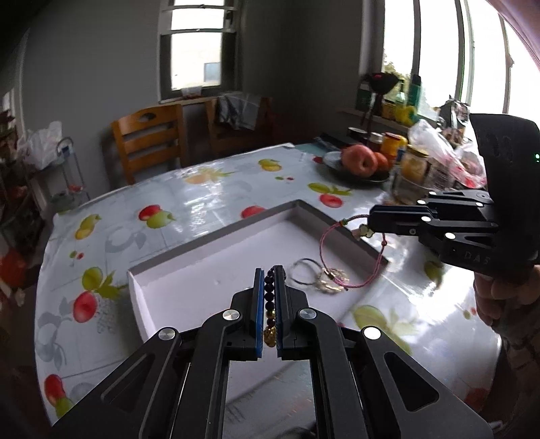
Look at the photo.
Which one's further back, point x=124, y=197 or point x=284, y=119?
point x=284, y=119
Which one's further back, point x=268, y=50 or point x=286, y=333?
point x=268, y=50
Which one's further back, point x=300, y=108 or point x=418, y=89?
point x=300, y=108
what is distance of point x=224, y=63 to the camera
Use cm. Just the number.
107.3
